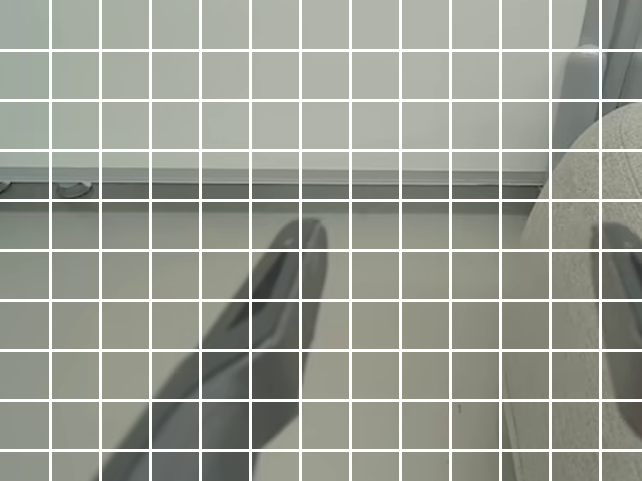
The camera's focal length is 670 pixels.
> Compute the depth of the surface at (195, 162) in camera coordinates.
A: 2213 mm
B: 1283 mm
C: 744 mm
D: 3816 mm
C
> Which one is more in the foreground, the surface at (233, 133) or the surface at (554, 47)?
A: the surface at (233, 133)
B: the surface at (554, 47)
B
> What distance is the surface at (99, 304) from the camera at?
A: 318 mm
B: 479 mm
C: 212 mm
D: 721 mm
D
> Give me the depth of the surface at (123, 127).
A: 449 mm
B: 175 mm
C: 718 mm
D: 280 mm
C
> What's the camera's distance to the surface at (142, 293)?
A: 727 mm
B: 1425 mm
A
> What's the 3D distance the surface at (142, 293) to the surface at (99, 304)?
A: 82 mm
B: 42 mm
B
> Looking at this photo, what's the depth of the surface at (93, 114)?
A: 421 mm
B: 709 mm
B
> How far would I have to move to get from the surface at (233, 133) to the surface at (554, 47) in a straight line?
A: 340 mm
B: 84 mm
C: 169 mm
A
